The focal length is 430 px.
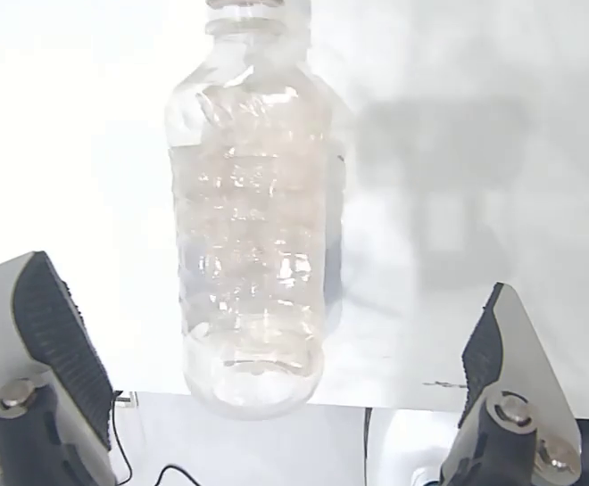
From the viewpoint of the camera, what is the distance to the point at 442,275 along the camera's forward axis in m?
0.22

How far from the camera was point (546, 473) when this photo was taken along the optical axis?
79 millimetres

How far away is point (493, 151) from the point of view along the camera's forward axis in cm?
19.6

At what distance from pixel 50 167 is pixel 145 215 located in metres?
0.06

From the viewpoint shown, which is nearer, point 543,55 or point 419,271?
point 543,55

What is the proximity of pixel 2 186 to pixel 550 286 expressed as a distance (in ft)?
0.98

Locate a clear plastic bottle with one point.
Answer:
[246, 211]

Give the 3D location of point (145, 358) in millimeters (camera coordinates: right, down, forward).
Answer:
(-93, 72, 258)

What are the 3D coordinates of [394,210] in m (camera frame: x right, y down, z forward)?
(0.049, -0.016, 0.210)

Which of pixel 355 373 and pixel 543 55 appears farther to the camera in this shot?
pixel 355 373

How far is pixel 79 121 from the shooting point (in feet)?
0.72

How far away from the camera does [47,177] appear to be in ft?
0.76

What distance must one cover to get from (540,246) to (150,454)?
109.2cm

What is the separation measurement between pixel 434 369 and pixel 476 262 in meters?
0.06

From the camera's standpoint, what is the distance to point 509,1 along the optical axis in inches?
7.05

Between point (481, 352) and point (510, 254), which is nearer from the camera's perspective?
point (481, 352)

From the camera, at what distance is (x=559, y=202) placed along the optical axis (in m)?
0.20

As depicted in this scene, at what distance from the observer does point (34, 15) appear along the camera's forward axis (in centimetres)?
20.6
